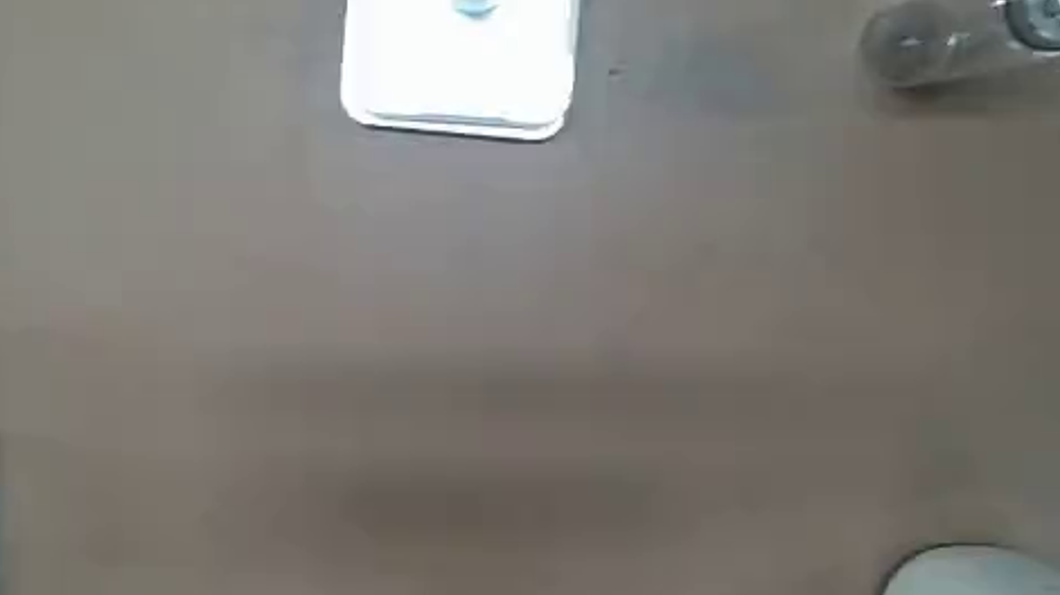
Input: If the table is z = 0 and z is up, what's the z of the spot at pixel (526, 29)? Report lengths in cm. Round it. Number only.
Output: 3
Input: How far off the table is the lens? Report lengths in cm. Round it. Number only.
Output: 62
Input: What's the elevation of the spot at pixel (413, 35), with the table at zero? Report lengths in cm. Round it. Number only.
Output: 3
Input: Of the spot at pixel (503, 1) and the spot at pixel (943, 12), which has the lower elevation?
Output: spot at pixel (503, 1)
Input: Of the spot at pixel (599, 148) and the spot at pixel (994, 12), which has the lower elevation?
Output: spot at pixel (599, 148)
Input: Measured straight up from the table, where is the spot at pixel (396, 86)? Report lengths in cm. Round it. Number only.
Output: 3
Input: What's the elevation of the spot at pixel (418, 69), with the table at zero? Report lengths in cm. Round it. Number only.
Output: 3
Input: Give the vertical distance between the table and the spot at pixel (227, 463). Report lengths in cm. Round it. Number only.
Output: 0
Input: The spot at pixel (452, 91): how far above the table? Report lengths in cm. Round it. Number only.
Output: 3
